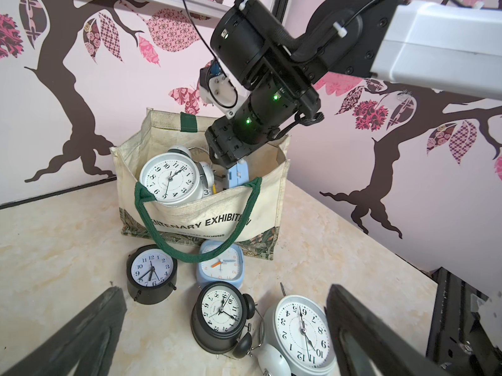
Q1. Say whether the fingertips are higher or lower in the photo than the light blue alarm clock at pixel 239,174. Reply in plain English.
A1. In the photo, the fingertips appear lower than the light blue alarm clock at pixel 239,174.

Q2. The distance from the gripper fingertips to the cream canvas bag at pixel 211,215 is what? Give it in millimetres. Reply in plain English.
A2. The cream canvas bag at pixel 211,215 is 232 millimetres away.

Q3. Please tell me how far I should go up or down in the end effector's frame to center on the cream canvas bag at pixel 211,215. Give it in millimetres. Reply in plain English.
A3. The TCP, moving up or down in the tool frame to center on the cream canvas bag at pixel 211,215, needs to go 106 millimetres down.

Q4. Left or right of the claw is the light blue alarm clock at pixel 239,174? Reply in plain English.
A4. Going by the photo, right.

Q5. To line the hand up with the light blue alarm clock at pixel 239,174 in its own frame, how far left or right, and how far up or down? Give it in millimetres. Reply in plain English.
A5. In gripper coordinates, pointing the fingers straight at the light blue alarm clock at pixel 239,174 calls for a shift of 28 millimetres right and 53 millimetres down.

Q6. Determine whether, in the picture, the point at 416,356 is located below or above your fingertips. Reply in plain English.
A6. In the picture, the point at 416,356 is below the fingertips.

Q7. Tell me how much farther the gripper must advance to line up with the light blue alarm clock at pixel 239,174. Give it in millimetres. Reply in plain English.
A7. About 234 millimetres along the axis.

